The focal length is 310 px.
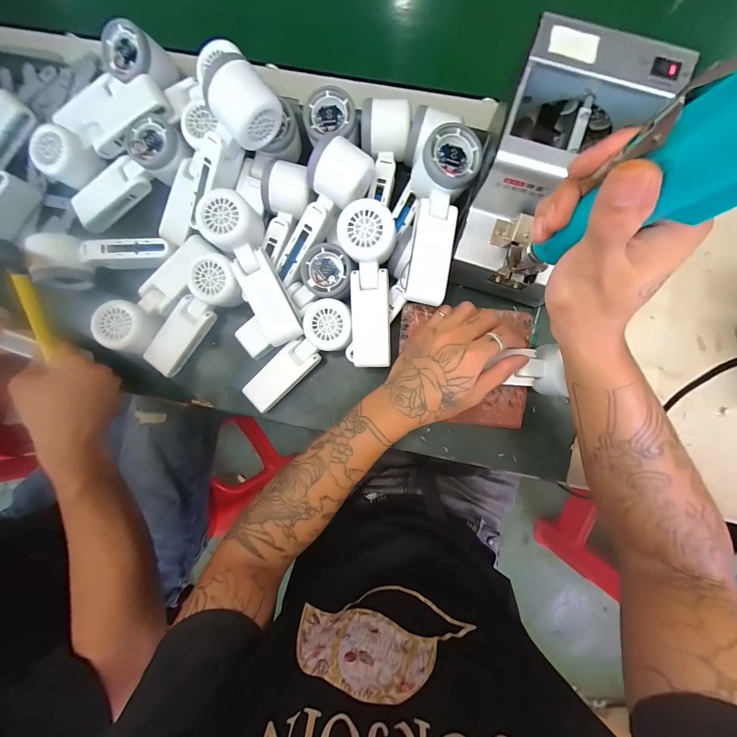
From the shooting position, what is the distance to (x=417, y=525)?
1.489 feet

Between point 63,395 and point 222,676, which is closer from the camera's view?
point 222,676

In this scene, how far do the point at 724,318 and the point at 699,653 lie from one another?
361 mm

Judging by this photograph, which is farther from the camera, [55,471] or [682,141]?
[55,471]

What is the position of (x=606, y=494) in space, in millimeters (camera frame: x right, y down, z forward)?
(217, 115, 285)

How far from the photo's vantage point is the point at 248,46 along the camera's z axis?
68.4 cm

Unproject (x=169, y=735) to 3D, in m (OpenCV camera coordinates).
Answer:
(-0.122, 0.224, 0.191)

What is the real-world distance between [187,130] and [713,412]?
69.9 centimetres

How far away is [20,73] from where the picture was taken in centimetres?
41.9

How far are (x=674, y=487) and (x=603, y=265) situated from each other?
0.203 metres

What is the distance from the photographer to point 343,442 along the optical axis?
1.036 ft

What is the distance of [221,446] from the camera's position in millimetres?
1033

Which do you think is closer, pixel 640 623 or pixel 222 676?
pixel 222 676

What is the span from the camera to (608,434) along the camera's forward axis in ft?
0.841

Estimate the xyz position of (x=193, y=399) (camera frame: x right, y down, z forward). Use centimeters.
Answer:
(-22.7, 4.0, 40.4)

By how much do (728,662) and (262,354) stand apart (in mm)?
468

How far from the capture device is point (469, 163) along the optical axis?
1.000 feet

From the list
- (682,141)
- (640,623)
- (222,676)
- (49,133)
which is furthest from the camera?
(49,133)

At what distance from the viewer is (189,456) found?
1.751 feet

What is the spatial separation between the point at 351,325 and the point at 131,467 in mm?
450

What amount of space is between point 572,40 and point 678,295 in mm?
307

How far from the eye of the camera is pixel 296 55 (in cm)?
77.3

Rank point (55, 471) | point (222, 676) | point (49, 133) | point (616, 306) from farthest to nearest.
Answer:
point (49, 133), point (55, 471), point (222, 676), point (616, 306)
